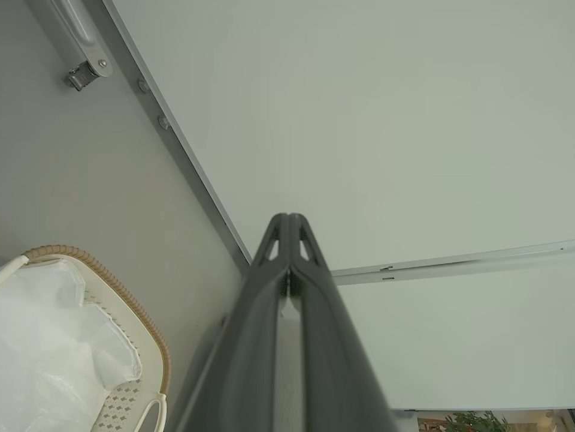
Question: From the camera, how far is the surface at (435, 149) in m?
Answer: ~0.615 metres.

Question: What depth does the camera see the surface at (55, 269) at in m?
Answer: ~0.330 metres.

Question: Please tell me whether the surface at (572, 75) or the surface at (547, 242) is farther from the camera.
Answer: The surface at (547, 242).

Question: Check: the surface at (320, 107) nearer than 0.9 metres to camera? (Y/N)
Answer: Y.

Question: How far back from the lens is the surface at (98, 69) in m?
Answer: ~0.500 metres.

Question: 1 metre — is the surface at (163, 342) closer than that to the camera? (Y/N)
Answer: Y.

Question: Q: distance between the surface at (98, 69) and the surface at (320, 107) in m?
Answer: ~0.426 metres.

